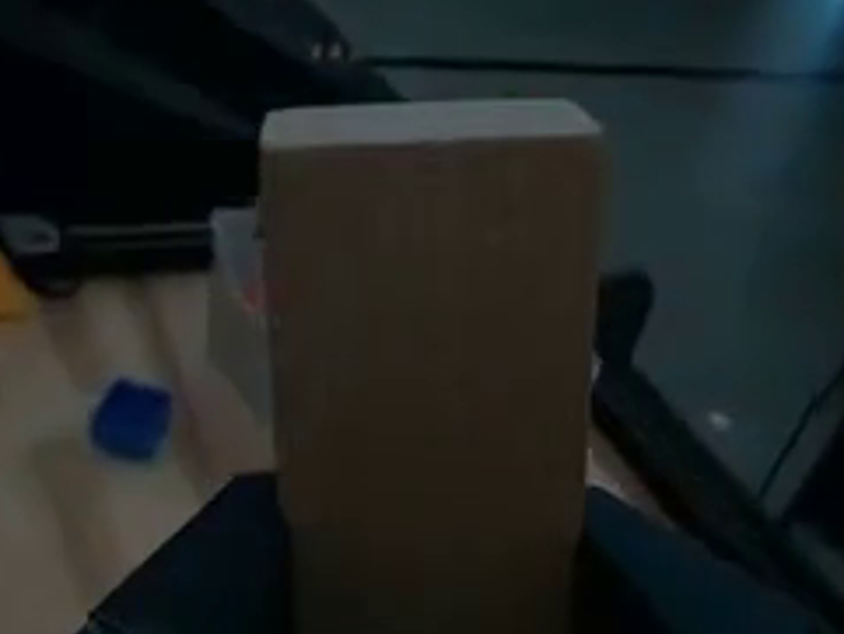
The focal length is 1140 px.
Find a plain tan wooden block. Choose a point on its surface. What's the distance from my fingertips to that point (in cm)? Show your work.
Where the fingertips would meet: at (430, 522), depth ≈ 10.9 cm
Plain tan wooden block: at (432, 197), depth ≈ 8.5 cm
Forward = object depth - fingertip depth = 8.5 - 10.9 = -2.4 cm
Right of the fingertips ≈ -0.2 cm
Down from the fingertips ≈ -2.8 cm
Distance = sqrt(forward^2 + right^2 + down^2) = sqrt((-2.4)^2 + (-0.2)^2 + (-2.8)^2) = 3.7 cm
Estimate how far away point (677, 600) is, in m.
0.079
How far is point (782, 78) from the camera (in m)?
3.781
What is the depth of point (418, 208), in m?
0.085
